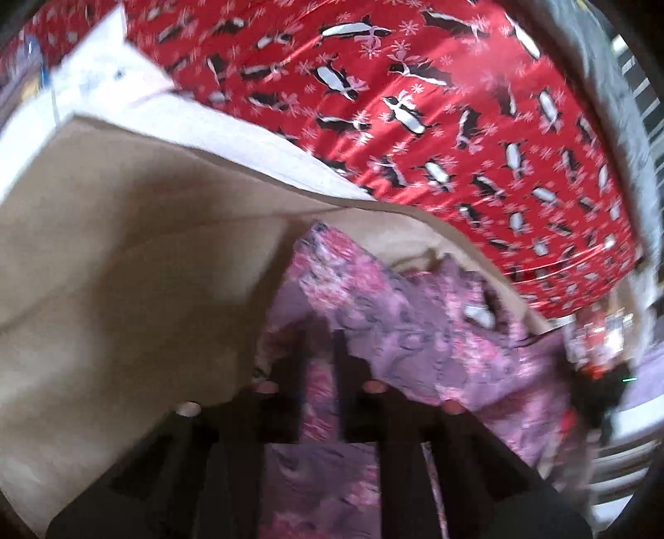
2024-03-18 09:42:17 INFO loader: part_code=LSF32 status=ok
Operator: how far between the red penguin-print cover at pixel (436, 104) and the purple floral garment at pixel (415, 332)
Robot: 8.3 inches
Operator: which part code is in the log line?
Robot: the part code is LSF32.
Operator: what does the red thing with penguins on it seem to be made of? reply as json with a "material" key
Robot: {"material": "fabric"}
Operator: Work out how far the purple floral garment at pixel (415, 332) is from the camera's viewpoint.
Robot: 5.6 inches
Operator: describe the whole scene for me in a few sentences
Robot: a dark gripper points up from the bottom of the view at a crumpled purple cloth with pink flowers. a plain tan surface fills much of the left side, with something white along its top edge. above that is a red fabric printed with penguins and snowflakes, and the right side has a blurry mix of other items.
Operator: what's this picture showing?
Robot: a dark two-fingered gripper is reaching over a purple floral cloth, with a tan surface and a red penguin-print fabric around it.
